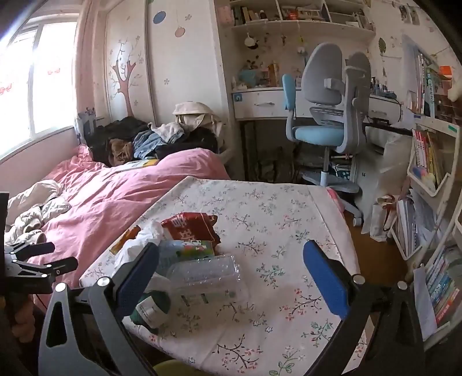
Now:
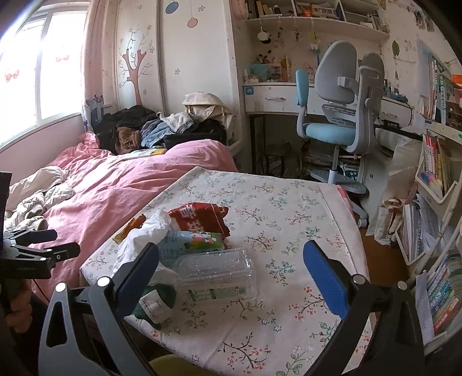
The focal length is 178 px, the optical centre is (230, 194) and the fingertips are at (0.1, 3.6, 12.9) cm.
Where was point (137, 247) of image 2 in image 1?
[131, 257]
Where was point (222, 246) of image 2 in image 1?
[212, 253]
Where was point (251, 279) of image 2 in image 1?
[241, 283]
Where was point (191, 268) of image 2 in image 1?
[183, 274]
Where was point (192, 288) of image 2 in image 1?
[185, 294]
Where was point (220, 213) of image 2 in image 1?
[210, 221]
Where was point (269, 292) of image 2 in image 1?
[260, 295]
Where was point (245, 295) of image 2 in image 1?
[236, 299]
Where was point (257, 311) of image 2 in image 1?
[249, 313]
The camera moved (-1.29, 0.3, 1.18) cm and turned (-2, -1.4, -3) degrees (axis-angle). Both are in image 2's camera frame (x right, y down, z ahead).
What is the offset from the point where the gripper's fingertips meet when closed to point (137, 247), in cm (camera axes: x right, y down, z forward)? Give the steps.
Match in image 1: (131, 257)
Lens distortion: too large to triangulate
Depth ≈ 19.2 cm
Right of the camera ≈ -11.6 cm
Down from the camera ≈ 6.6 cm
Offset = (right, down, depth) - fingertips = (-11.6, 6.6, 19.2) - (0.1, 3.6, 12.9) = (-11.7, 3.0, 6.3) cm
Would closing now pinch that exact spot? no
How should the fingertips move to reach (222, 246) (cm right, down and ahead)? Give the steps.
Match in image 1: (212, 253)
Lens distortion: small
Corrected for the turn = (212, 253) rotated by (2, 1.4, 3) degrees = (214, 245)
Parallax in x = 214 - 222 = -8 px, too small to triangulate
Depth ≈ 24.5 cm
Right of the camera ≈ -1.2 cm
Down from the camera ≈ 7.4 cm
Offset = (right, down, depth) - fingertips = (-1.2, 7.4, 24.5) - (0.1, 3.6, 12.9) = (-1.3, 3.8, 11.6) cm
Would closing now pinch that exact spot? no
